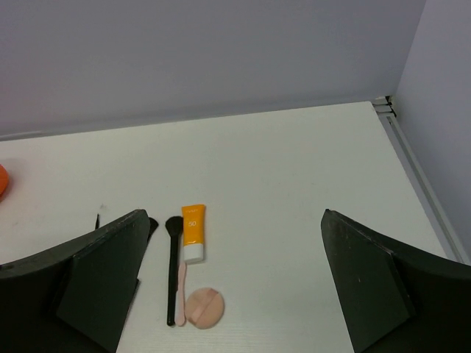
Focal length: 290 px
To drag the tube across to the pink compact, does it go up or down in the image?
Down
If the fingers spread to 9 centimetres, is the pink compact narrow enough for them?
Yes
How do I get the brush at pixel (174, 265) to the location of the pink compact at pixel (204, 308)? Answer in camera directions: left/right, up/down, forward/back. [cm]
5.7 centimetres right; 5.0 centimetres down; 5.1 centimetres back
